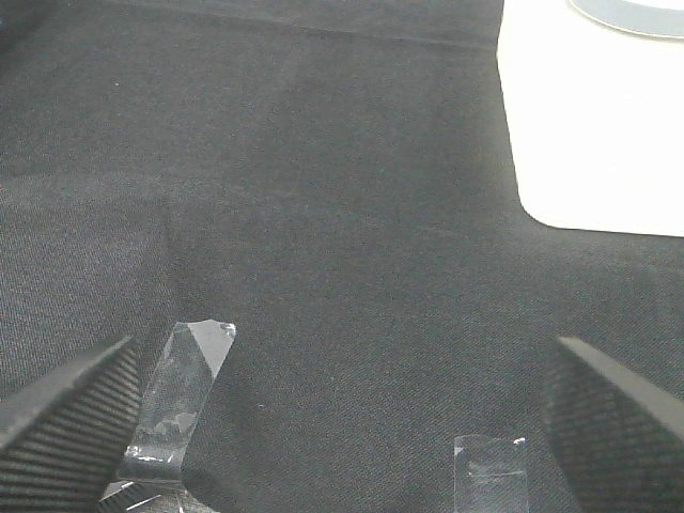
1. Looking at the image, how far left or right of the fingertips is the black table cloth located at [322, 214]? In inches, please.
left: 0.4 in
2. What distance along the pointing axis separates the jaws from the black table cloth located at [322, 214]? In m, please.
0.346 m
